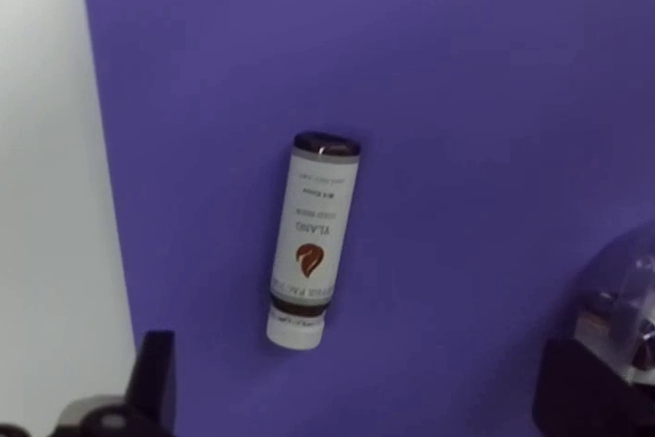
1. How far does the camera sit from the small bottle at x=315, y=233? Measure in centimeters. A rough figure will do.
24 cm
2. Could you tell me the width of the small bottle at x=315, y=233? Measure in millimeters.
24 mm
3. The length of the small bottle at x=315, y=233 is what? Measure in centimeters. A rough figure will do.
8 cm
